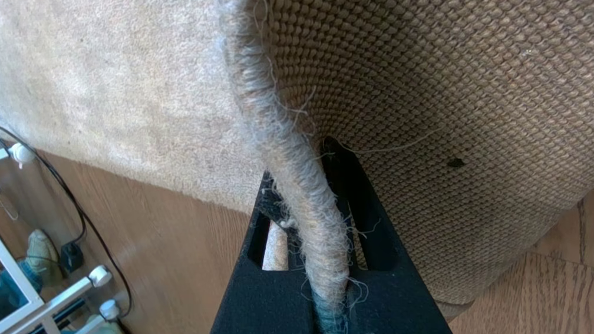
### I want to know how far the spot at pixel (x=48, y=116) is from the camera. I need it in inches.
25.9 in

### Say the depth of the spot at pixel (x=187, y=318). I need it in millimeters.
722 mm

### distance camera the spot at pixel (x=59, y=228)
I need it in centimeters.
102.4 cm

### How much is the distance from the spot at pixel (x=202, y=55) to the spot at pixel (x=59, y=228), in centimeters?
93.1 cm

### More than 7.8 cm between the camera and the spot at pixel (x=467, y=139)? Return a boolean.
true

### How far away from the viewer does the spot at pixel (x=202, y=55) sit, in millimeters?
349 mm

